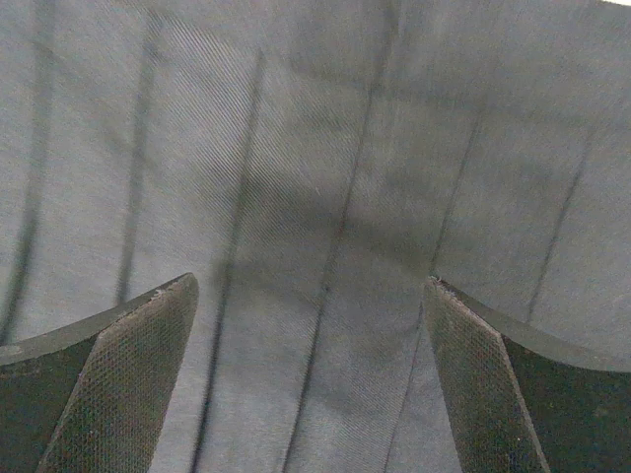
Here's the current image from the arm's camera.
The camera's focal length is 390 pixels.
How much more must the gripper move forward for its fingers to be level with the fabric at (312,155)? Still 1.4 in.
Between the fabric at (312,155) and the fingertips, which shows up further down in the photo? The fingertips are further down in the photo.
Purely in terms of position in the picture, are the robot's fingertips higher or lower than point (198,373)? The robot's fingertips are higher in the picture.
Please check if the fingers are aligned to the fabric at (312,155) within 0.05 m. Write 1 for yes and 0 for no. 1
